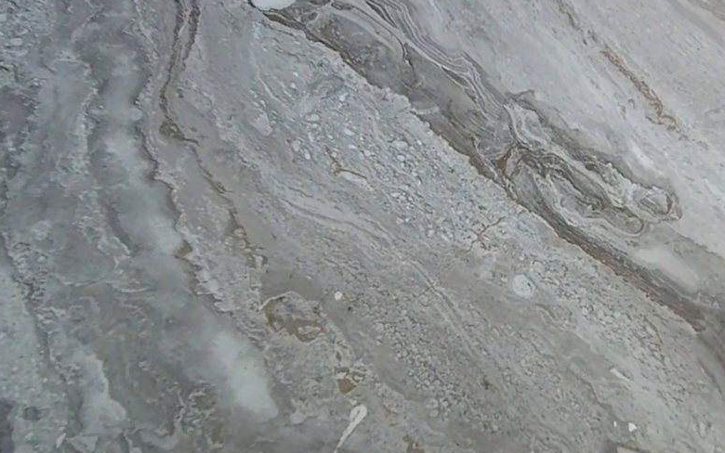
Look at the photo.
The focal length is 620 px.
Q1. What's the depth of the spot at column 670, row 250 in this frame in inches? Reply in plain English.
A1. It's roughly 11.2 inches from the lens.

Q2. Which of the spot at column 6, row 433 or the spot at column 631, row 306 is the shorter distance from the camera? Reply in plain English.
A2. Going with the spot at column 6, row 433.

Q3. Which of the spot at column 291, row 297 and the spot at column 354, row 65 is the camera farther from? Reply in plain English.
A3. The spot at column 354, row 65.

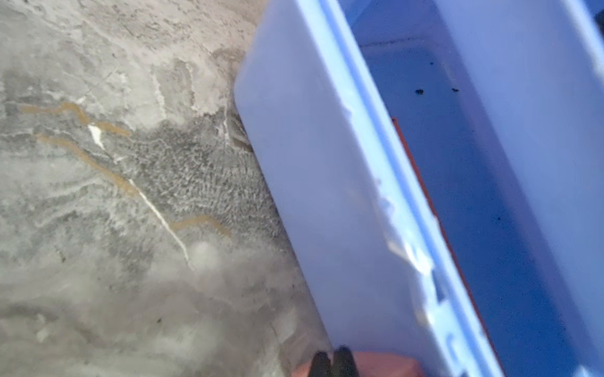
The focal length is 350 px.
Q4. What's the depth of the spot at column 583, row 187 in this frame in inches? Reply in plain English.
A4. It's roughly 3.2 inches from the lens.

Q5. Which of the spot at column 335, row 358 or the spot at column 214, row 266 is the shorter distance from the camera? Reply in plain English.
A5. Going with the spot at column 335, row 358.

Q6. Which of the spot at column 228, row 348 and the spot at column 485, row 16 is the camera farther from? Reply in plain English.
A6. The spot at column 228, row 348.

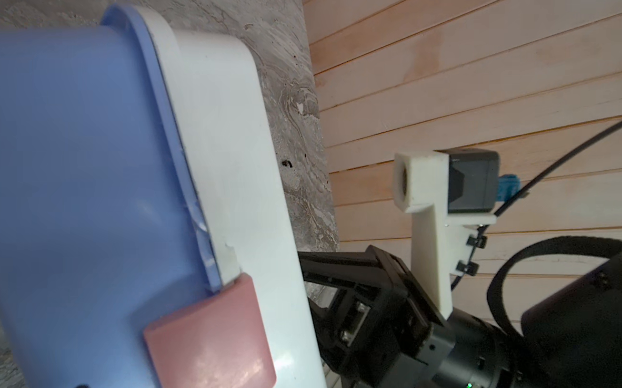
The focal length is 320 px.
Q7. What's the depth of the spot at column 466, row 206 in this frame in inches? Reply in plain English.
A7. It's roughly 7.5 inches from the lens.

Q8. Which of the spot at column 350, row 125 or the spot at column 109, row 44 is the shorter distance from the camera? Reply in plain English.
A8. Going with the spot at column 109, row 44.

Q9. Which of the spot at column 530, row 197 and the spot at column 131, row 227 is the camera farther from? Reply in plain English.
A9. The spot at column 530, row 197.

